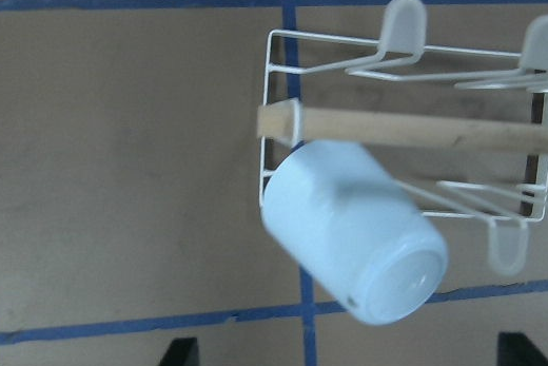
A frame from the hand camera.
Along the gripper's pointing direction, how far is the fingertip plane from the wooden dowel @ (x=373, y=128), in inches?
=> About 1.9 in.
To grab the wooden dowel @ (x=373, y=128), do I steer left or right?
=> Right.
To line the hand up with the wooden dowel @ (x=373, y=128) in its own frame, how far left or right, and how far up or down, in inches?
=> Right: 0.6 in, up: 2.7 in.
